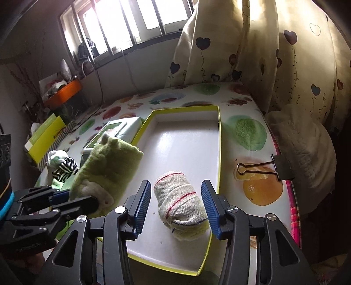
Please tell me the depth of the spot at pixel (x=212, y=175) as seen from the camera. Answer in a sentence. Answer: Seen from the camera, the spot at pixel (x=212, y=175) lies at a depth of 189 millimeters.
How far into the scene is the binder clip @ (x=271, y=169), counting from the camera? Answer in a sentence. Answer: The distance from the camera to the binder clip @ (x=271, y=169) is 166 millimeters.
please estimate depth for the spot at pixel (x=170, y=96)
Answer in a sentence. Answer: Relative to the camera, the spot at pixel (x=170, y=96) sits at a depth of 434 millimeters.
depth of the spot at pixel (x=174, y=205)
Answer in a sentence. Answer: The range from the camera to the spot at pixel (x=174, y=205) is 121 millimeters.
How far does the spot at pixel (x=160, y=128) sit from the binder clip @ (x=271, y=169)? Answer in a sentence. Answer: The binder clip @ (x=271, y=169) and the spot at pixel (x=160, y=128) are 242 millimeters apart.
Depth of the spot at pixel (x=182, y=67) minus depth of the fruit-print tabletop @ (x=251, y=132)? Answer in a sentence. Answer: Taking the fruit-print tabletop @ (x=251, y=132) as the reference, the spot at pixel (x=182, y=67) is farther away by 204 millimeters.
